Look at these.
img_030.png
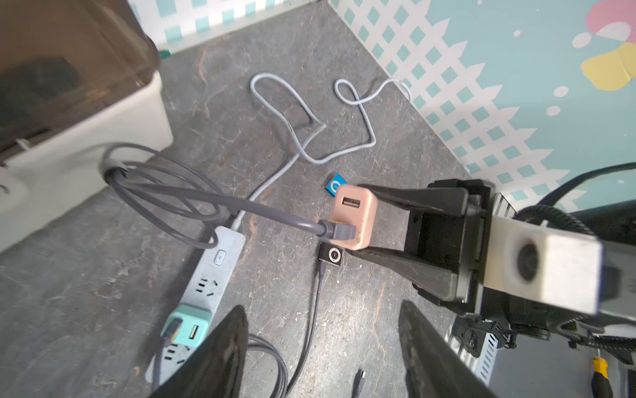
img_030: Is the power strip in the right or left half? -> left
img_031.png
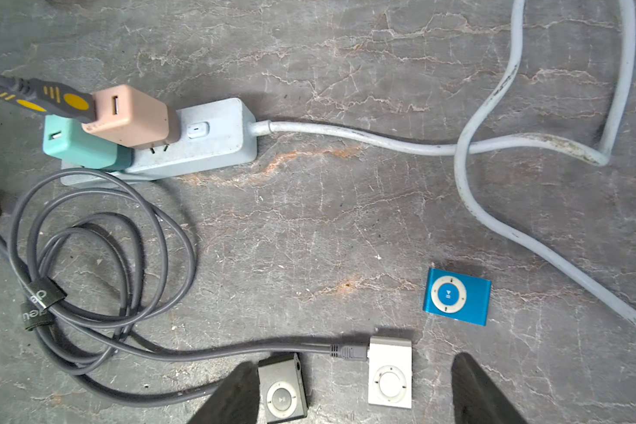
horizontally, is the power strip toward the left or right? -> left
